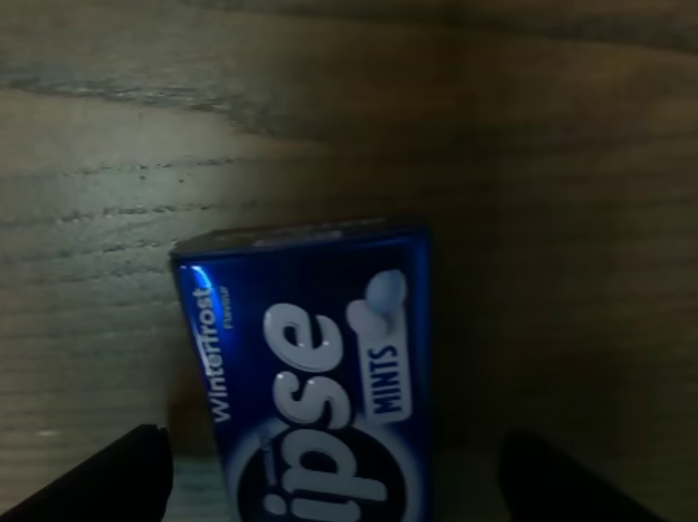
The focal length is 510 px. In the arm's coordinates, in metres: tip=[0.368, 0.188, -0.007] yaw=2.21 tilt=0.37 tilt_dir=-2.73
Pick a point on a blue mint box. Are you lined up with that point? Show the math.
Blue mint box: pixel (315, 395)
Spot straight below the gripper: (347, 424)
Offset right in the picture ≈ -0.005 m
Offset up in the picture ≈ 0.013 m
Picture right, in the arm's axes = (cos(yaw), sin(yaw)) = (cos(2.21), sin(2.21)) = (-0.597, 0.803)
Picture up, in the arm's axes = (-sin(yaw), cos(yaw)) = (-0.803, -0.597)
Move = offset right * picture right + offset up * picture up = -0.005 * (-0.597, 0.803) + 0.013 * (-0.803, -0.597) = (-0.007, -0.012) m
Target = tip + move = (0.368, 0.188) + (-0.007, -0.012) = (0.361, 0.176) m
Distance to move = sqrt((-0.007)^2 + (-0.012)^2) = 0.014 m
Lined up (within 0.02 m)? 0.014 < 0.02, so yes
